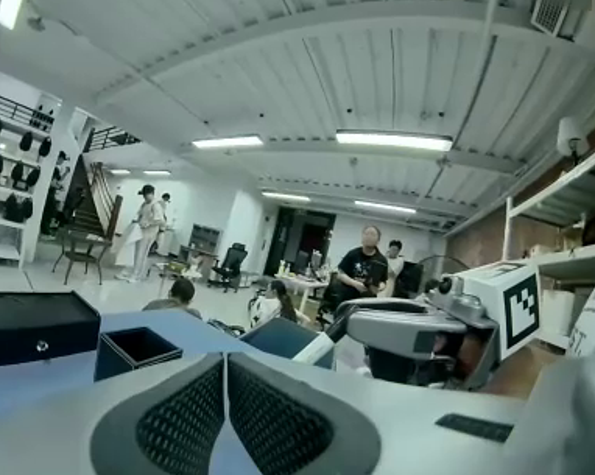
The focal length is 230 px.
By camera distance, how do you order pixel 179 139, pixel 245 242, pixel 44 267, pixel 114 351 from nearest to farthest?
pixel 114 351 < pixel 44 267 < pixel 179 139 < pixel 245 242

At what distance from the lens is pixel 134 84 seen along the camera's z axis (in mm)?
2144

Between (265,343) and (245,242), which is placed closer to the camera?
(265,343)

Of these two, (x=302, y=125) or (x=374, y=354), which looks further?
(x=302, y=125)

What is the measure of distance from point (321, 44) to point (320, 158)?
7.717 ft

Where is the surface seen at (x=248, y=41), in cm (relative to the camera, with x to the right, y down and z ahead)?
(-29.1, -162.0, 159.4)

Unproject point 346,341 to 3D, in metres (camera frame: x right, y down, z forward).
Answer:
(0.384, 0.753, 1.702)

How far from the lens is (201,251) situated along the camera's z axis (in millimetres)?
4734

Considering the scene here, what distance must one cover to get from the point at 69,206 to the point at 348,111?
5332 millimetres

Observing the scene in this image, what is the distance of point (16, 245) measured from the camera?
1.784 m

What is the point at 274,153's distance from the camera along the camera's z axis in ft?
12.871

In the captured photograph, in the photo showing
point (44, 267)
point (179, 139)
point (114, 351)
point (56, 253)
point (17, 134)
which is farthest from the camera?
point (179, 139)

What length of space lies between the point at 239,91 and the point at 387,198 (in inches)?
142.17

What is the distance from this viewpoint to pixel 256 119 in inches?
126.82

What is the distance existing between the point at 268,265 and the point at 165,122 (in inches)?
145.17

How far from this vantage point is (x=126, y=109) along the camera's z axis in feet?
9.845

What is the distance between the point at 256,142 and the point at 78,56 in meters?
2.624

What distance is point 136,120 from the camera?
3.309 metres

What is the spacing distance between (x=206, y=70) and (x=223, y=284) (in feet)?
13.368

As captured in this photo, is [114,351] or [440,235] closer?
[114,351]

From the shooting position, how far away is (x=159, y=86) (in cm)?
220.5

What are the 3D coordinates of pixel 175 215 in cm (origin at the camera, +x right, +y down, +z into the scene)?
(-273.2, -51.6, 481.2)

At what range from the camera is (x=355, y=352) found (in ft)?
5.235
